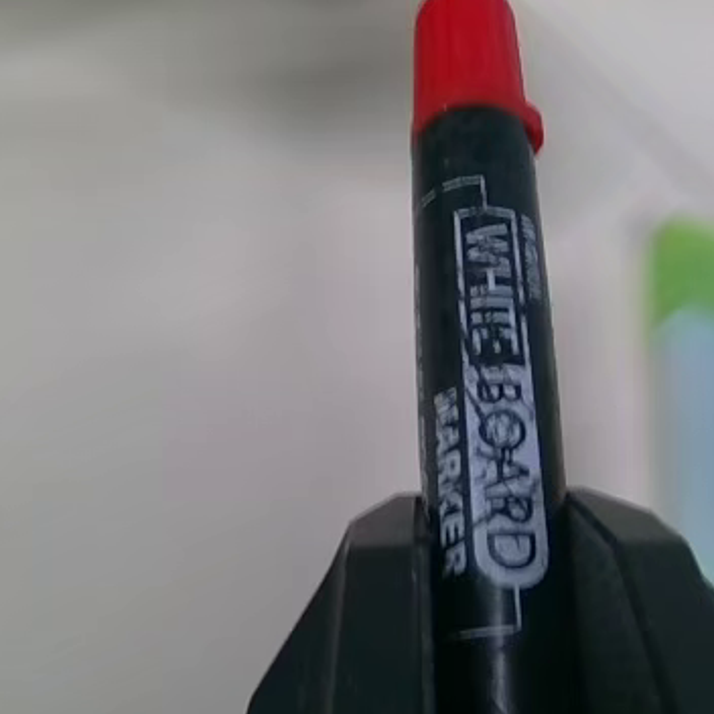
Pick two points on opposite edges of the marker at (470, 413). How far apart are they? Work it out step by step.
Real size ≈ 1.6 cm
Opposite edges: (419, 417), (557, 409)
Apparent size = √((557 - 419)² + (417 - 409)²) = 138 px
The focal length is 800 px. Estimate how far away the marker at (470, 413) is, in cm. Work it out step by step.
Depth = focal length · real size / apparent size = 800 · 1.6 / 138 = 9.3 cm
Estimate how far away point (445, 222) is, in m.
0.101
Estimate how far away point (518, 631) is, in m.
0.079
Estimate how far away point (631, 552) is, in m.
0.074
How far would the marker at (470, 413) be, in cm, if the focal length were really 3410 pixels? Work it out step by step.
Depth = focal length · real size / apparent size = 3410 · 1.6 / 138 = 39.5 cm
